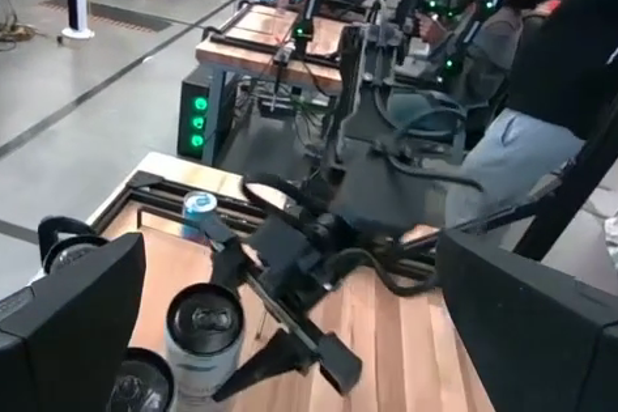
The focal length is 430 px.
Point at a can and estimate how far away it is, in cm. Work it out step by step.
Position in the image: (204, 314)
Endpoints: (166, 347), (241, 347)
Size in the image = 241 - 166 = 75 px
Real size ≈ 5.1 cm
Depth = focal length * real size / size in the image = 430 * 5.1 / 75 = 29.2 cm
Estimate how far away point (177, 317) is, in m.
0.30
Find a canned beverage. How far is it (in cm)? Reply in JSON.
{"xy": [199, 202], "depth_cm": 67.0}
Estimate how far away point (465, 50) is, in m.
1.84
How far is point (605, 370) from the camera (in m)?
0.06
